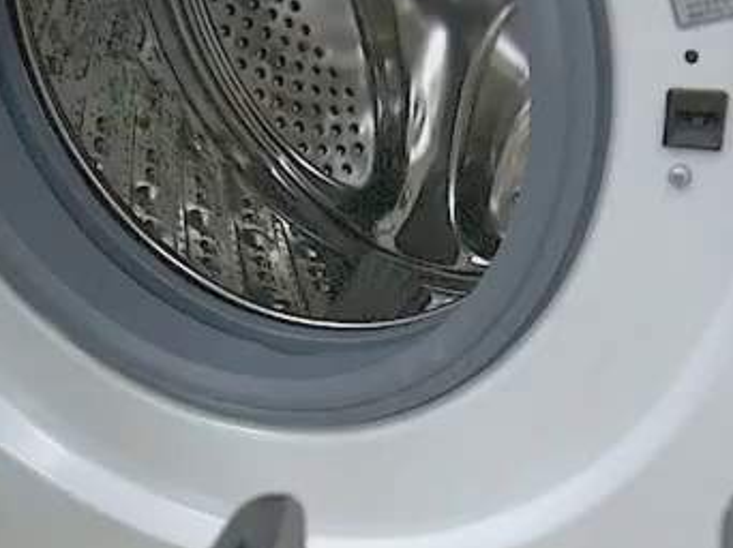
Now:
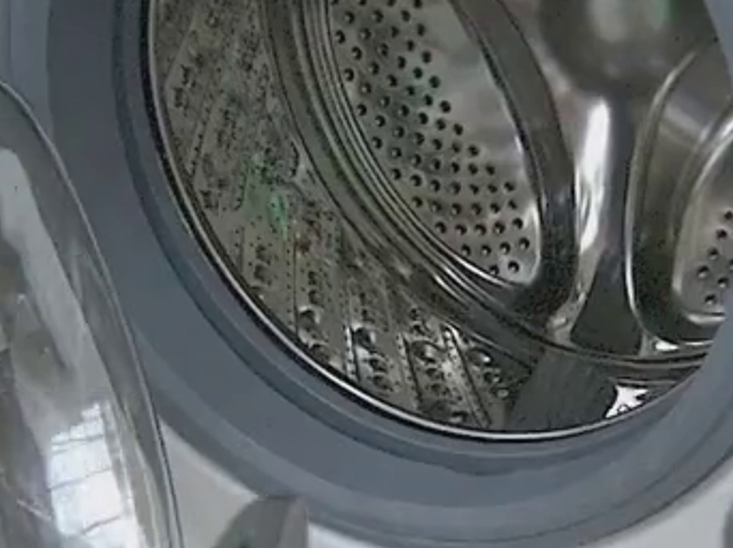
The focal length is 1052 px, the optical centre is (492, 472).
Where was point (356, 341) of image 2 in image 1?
[189, 221]
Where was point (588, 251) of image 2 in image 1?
[417, 163]
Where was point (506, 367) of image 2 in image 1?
[331, 262]
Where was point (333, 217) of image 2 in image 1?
[176, 98]
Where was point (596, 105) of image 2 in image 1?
[436, 27]
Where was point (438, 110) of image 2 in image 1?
[288, 8]
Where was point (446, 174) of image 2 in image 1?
[290, 71]
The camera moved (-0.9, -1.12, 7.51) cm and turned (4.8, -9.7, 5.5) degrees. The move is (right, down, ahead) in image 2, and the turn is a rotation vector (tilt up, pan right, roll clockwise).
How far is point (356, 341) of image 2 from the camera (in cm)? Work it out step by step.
In image 1: (189, 221)
Lens distortion: small
Without the rotation = (189, 221) rotated by (-4.8, 9.7, -5.5) degrees = (360, 340)
Parallax in x = 360 - 356 = 4 px, too small to triangulate
Depth by eye ≈ 73.3 cm
